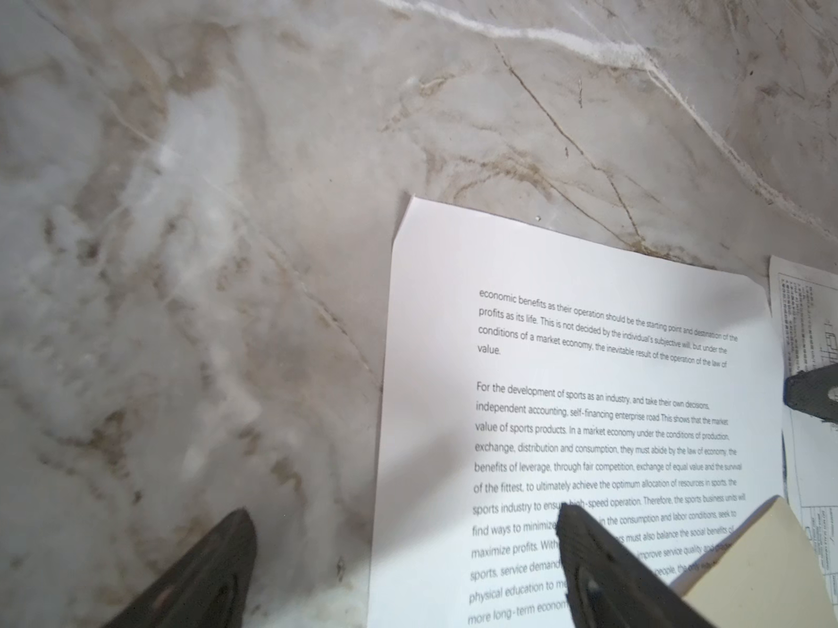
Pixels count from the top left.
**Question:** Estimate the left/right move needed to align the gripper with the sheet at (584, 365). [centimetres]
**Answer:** Right 7.5 centimetres.

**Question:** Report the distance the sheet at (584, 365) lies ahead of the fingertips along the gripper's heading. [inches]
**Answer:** 2.4 inches.

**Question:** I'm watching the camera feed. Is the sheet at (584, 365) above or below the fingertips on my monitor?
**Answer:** Above.

